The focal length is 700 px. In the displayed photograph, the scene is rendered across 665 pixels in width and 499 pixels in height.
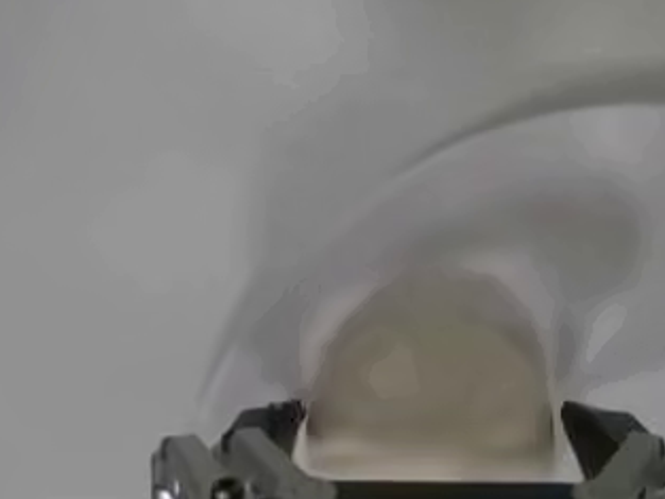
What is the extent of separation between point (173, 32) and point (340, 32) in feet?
0.20

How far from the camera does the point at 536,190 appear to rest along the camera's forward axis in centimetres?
23.4

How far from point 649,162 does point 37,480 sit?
0.796 ft

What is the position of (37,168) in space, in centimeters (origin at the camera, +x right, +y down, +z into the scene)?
(-10.7, -2.9, 26.5)

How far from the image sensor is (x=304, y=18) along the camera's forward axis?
10.27 inches

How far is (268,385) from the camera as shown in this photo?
9.52 inches

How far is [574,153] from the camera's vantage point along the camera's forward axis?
232 mm

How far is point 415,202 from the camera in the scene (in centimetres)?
23.4

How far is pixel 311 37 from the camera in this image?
26.0cm

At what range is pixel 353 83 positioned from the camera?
0.26 meters

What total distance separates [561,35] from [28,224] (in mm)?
208

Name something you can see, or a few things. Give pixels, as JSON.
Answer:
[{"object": "baozi", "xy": [432, 368]}]

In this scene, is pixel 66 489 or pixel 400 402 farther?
pixel 66 489

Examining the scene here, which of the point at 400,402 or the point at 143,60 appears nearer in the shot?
the point at 400,402

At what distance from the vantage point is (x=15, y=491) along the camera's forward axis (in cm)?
25.7

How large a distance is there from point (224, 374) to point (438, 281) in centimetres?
8.1

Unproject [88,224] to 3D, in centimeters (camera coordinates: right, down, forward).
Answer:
(-8.8, -0.9, 26.2)
